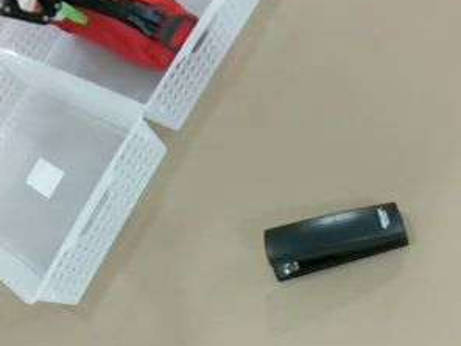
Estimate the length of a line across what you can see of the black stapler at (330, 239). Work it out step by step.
Real size ≈ 11.2 cm
Edge pixels: (268, 257), (400, 219)
Size in the image = √((400 − 268)² + (257 − 219)²) = 137 px
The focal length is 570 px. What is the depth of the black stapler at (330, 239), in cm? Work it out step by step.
Depth = focal length × real size / size in the image = 570 × 11.2 / 137 = 46.6 cm
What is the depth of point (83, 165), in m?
0.63
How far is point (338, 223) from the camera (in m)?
0.45
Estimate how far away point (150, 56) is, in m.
0.60
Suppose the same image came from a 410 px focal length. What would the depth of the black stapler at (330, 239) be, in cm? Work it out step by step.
Depth = focal length × real size / size in the image = 410 × 11.2 / 137 = 33.5 cm
